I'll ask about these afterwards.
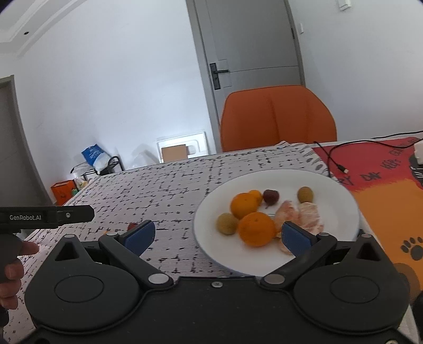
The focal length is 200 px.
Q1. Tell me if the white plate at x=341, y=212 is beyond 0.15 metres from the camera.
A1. yep

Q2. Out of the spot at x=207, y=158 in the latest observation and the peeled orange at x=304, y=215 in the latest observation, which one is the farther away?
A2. spot at x=207, y=158 in the latest observation

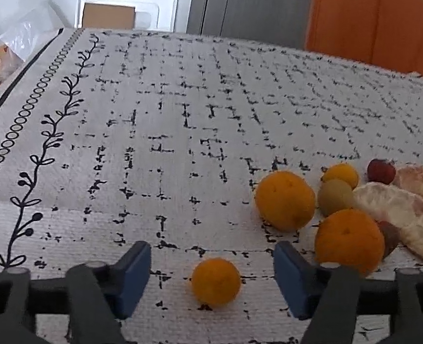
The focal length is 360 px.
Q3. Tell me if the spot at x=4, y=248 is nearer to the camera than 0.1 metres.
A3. nope

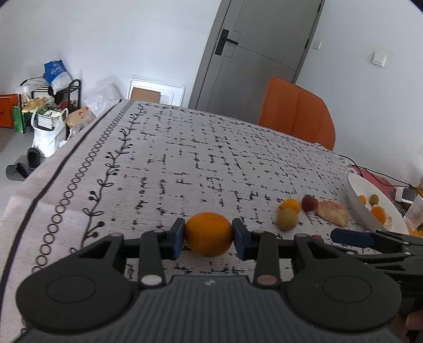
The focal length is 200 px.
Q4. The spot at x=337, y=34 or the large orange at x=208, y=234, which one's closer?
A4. large orange at x=208, y=234

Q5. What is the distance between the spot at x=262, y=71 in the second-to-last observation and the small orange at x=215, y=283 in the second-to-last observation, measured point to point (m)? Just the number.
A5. 0.322

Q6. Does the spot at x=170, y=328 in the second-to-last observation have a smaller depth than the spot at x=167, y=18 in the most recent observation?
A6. yep

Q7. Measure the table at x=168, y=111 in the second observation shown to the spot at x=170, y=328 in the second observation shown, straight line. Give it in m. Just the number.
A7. 0.202

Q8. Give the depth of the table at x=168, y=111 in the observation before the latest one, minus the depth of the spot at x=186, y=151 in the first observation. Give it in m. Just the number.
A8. -1.479

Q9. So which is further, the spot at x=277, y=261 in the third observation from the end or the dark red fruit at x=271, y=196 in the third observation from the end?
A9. dark red fruit at x=271, y=196 in the third observation from the end

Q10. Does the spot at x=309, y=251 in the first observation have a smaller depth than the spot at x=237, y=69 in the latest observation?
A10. yep

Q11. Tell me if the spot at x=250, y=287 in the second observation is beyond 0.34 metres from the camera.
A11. nope

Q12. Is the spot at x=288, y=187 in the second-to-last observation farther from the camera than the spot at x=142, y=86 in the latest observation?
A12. nope

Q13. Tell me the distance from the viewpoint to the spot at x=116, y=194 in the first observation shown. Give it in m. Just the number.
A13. 0.437

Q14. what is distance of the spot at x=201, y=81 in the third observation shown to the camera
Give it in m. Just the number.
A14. 1.533

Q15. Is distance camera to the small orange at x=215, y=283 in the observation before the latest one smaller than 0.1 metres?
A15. nope

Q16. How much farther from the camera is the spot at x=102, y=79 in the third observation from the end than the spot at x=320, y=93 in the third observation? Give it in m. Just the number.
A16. 0.286

